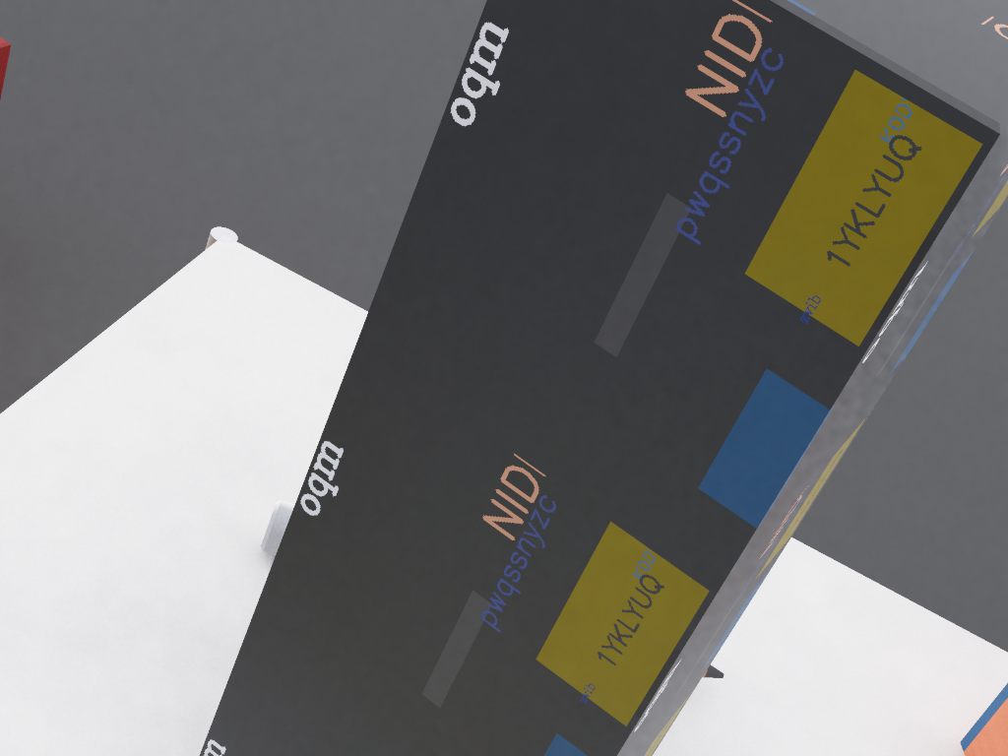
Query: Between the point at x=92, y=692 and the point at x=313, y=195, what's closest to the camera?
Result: The point at x=92, y=692
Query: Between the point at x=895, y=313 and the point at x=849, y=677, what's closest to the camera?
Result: The point at x=895, y=313
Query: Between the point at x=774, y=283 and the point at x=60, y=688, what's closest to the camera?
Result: The point at x=774, y=283
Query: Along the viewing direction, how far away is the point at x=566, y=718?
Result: 24.9 cm
